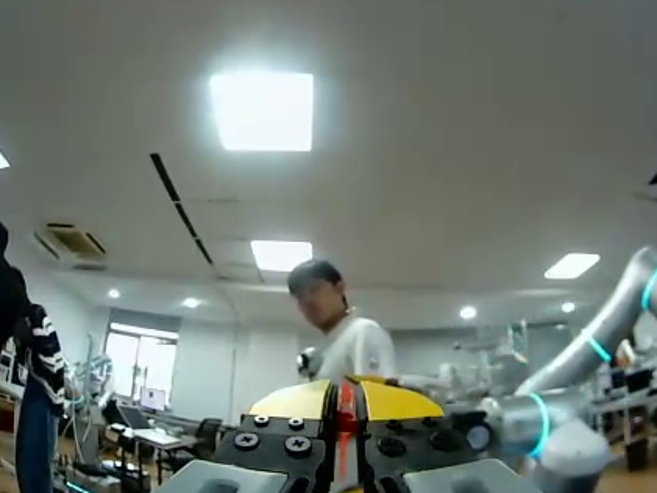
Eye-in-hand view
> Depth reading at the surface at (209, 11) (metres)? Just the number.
1.25
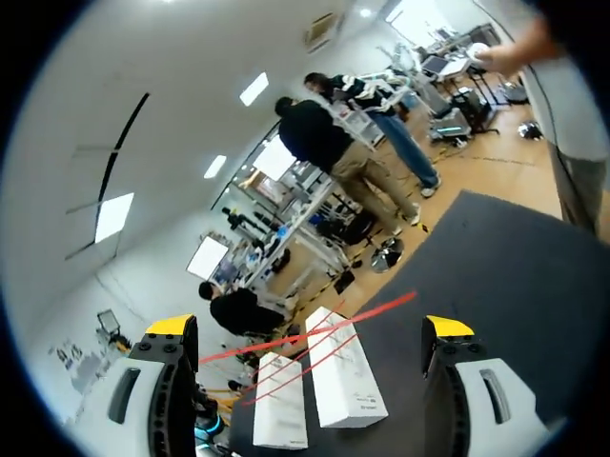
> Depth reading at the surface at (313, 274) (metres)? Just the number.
2.68
